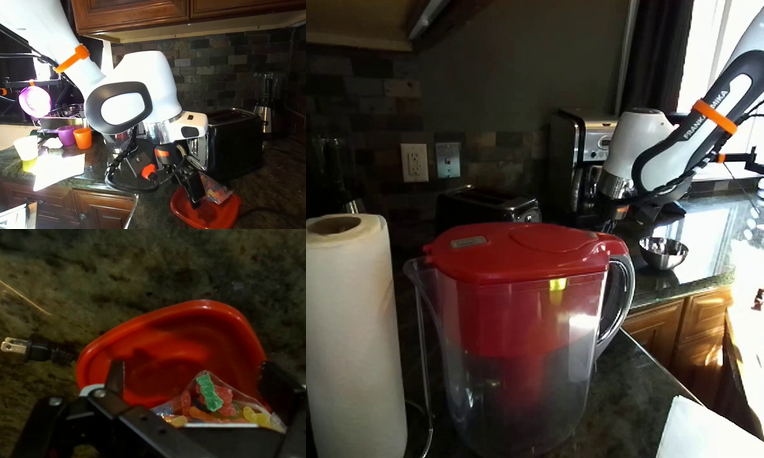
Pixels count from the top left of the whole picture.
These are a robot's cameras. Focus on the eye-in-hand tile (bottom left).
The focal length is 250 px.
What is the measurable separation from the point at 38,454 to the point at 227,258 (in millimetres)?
157

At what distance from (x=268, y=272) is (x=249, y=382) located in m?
0.091

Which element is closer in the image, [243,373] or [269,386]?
[269,386]

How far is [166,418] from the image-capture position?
217 mm

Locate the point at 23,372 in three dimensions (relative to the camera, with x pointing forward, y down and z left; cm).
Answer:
(23.3, 2.8, 12.3)

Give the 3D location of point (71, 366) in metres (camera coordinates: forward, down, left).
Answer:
(0.226, 0.021, 0.075)

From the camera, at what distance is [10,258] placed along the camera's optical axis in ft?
0.574

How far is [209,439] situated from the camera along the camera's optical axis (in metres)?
0.089

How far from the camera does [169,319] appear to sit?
182 millimetres

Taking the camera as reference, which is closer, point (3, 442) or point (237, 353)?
point (237, 353)

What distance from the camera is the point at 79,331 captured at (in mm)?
206

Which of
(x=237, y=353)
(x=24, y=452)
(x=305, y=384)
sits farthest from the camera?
(x=305, y=384)

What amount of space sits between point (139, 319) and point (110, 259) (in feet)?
0.153

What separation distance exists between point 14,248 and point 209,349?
162mm

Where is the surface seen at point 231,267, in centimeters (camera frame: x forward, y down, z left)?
(17.4, -5.3, -5.4)

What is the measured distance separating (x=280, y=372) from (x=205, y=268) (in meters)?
0.083

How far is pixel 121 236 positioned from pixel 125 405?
0.116 metres

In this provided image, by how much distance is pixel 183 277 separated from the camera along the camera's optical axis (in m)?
0.179

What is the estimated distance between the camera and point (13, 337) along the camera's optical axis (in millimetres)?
211

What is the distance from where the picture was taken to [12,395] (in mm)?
251

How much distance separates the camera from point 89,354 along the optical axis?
198mm

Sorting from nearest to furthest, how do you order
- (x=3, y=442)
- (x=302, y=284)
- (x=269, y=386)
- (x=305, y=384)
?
1. (x=269, y=386)
2. (x=302, y=284)
3. (x=305, y=384)
4. (x=3, y=442)
